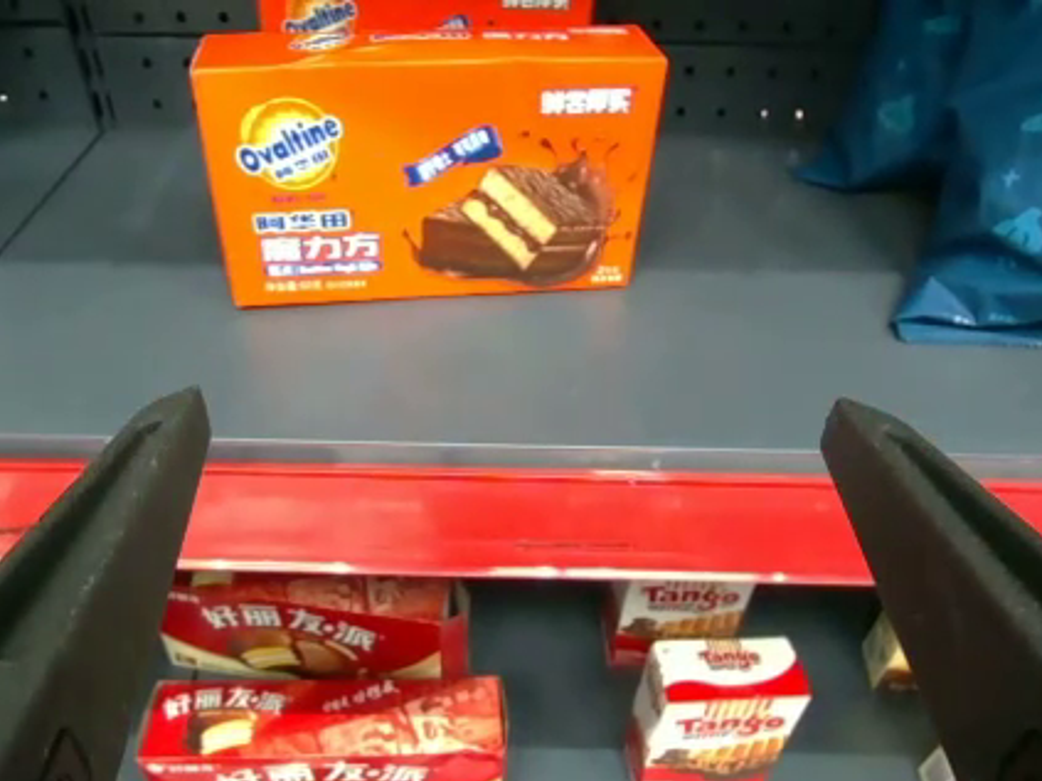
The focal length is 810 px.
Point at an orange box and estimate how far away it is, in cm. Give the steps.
Location: (432, 156)
Edge pixels: (207, 172), (652, 151)
Size in pixels = √((652 − 207)² + (172 − 151)²) = 445 px
True size ≈ 18.2 cm
Depth = focal length × true size ÷ size in pixels = 810 × 18.2 ÷ 445 = 33.1 cm
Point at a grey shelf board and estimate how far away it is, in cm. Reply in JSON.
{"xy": [683, 370], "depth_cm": 33.5}
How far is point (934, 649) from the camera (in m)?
0.095
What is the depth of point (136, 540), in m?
0.094
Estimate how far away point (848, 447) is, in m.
0.116
